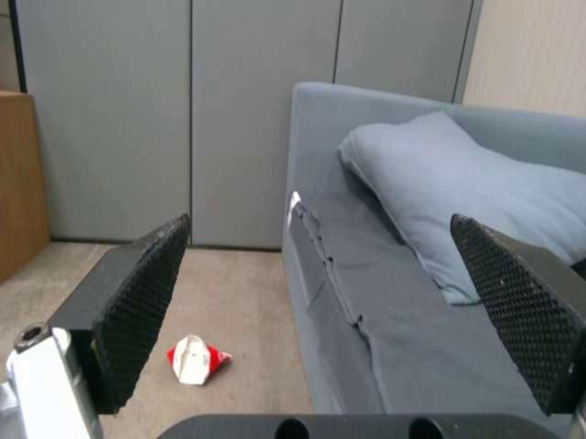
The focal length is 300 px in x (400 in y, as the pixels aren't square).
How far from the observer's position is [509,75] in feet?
3.742

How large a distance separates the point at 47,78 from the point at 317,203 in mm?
1042

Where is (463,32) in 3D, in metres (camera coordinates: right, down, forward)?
(0.759, -0.624, 1.320)

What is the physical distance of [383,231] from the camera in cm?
80.6

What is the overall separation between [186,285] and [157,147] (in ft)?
1.496

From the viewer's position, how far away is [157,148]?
1.235 metres

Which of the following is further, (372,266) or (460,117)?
(460,117)

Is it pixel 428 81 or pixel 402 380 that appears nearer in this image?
pixel 402 380

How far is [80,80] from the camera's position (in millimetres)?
1108

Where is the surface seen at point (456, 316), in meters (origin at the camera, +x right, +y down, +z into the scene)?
(0.279, 0.126, 0.508)

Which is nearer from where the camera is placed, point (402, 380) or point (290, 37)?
point (402, 380)

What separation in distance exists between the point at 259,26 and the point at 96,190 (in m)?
0.838

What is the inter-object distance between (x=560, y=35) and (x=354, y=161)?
72.8cm

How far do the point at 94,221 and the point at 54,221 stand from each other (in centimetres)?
14.7

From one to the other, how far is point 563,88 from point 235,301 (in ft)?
3.968

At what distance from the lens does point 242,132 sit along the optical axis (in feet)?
4.201

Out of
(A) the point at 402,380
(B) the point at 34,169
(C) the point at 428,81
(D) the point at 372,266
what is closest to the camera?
(A) the point at 402,380

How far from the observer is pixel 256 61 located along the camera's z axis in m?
1.215

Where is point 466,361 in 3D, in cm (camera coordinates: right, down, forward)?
(24.5, 15.2, 41.8)

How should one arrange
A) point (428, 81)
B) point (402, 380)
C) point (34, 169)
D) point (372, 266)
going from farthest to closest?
point (428, 81) > point (34, 169) > point (372, 266) > point (402, 380)

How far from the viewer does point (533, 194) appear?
644mm

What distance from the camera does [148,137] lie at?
121.5cm

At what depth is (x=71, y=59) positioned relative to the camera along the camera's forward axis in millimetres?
1084
